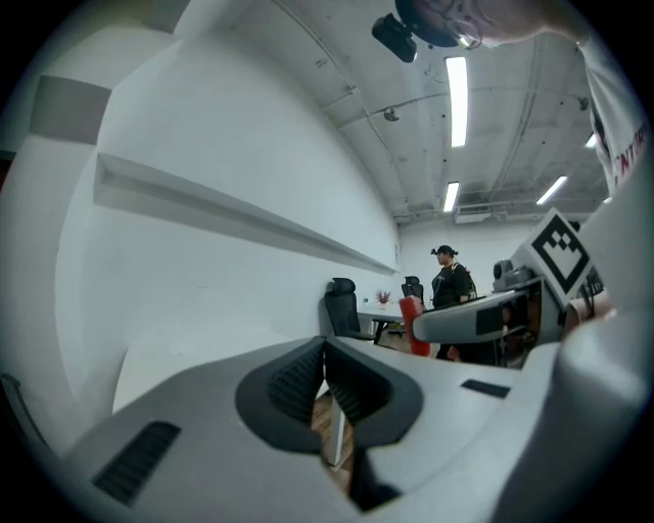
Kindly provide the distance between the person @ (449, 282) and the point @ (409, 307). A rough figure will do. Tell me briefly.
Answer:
Approximately 1.8 m.
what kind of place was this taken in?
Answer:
it looks like an indoor office or workshop with white walls and an exposed ceiling.
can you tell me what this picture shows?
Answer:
it's a fisheye view past a pair of black gripper fingers, with people, a black chair, and some equipment in a white room.
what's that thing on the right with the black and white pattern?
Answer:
it's a white panel with a black and white square marker printed on it.
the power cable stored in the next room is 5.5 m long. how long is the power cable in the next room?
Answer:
5.5 m
